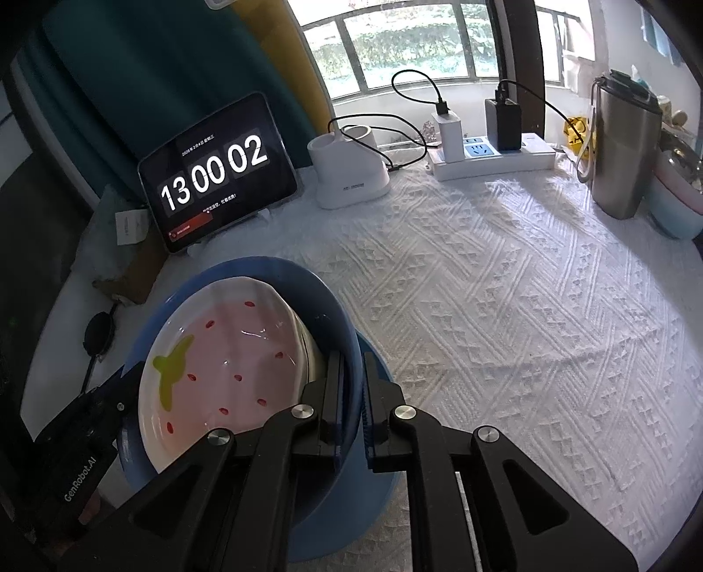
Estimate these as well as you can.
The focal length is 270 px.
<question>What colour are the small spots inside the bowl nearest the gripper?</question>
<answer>Red</answer>
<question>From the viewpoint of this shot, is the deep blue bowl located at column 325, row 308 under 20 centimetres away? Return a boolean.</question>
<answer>True</answer>
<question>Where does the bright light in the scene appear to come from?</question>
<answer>Daylight comes in through the window at the back.</answer>
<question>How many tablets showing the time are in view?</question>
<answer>There is one tablet showing the time.</answer>
